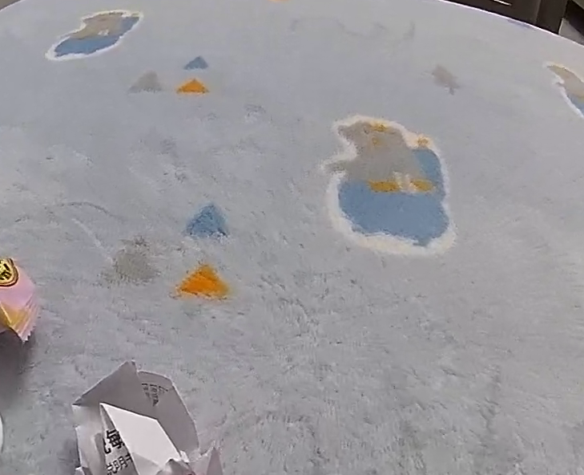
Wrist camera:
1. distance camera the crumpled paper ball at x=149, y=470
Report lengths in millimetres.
Approximately 95 millimetres.
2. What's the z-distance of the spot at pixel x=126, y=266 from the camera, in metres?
Maybe 0.167 metres.
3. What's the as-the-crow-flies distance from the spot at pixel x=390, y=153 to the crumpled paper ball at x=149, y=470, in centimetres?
Straight line: 17.5 centimetres.
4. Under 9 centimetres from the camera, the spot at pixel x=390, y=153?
no
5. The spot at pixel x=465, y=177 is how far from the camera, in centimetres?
Looks like 21.9 centimetres.
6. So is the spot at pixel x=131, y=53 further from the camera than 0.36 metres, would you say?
no
